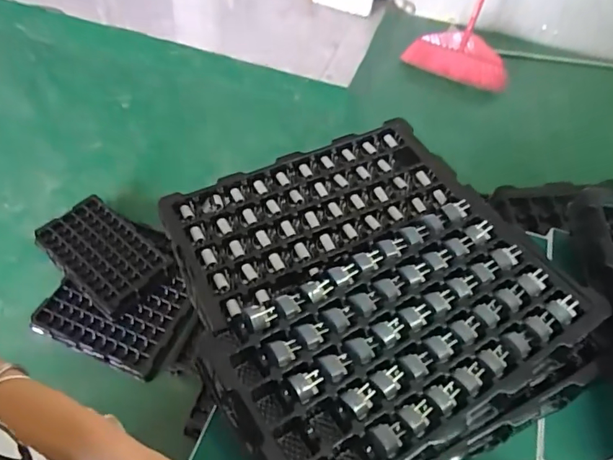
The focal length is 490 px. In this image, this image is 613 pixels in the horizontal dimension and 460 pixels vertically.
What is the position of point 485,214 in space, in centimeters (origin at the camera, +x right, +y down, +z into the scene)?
(19.9, -1.8, 55.5)

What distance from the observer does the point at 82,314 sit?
1.295 meters

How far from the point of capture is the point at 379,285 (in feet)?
1.622

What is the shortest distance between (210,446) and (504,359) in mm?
284

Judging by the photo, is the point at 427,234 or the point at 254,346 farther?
the point at 427,234

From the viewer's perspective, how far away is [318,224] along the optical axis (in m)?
0.587

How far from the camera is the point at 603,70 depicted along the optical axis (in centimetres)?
219.3

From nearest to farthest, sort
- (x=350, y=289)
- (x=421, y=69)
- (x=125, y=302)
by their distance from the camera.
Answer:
(x=350, y=289), (x=125, y=302), (x=421, y=69)

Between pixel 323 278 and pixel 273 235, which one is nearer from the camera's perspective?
pixel 323 278

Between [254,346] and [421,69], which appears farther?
[421,69]

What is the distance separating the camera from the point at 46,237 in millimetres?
1418

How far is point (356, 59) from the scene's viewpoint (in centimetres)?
235.8

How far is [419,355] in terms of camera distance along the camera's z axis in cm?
45.8

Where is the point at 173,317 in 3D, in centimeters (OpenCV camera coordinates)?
(-36.4, 23.9, 131.6)

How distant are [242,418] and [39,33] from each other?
230.2 cm

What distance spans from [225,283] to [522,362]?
0.298m

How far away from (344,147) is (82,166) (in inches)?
56.44

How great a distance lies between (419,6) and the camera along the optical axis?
244.8 centimetres

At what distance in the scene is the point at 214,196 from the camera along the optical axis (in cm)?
59.6

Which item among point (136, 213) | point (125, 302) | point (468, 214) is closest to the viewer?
point (468, 214)

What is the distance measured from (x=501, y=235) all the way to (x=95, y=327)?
1103 millimetres

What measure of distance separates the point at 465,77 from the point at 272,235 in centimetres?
194.0

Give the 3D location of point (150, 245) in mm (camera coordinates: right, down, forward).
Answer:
(-461, 47, 1427)
